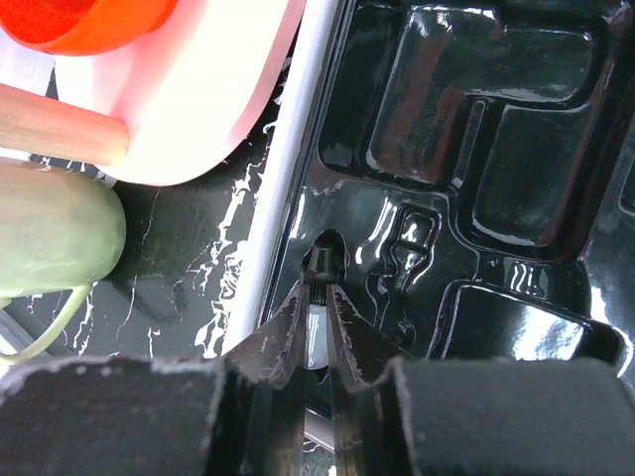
approach-axis distance from the gripper tips to the green mug:
8 cm.
L/R offset from the gripper to the green mug:
16 cm left.
